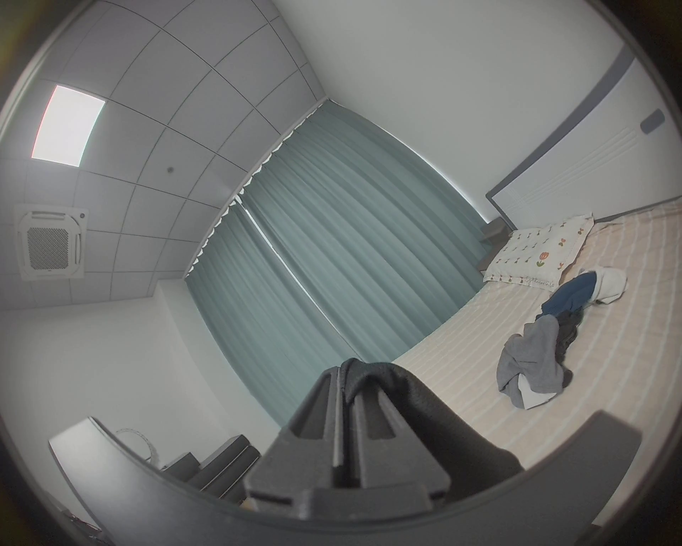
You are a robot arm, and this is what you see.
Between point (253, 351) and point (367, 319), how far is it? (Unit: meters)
1.469
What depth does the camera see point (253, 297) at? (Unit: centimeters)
199.8
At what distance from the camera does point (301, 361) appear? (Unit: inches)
72.3
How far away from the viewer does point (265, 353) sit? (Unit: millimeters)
1969
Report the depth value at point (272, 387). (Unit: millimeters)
1961
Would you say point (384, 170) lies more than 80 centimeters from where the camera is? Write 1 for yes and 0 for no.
1
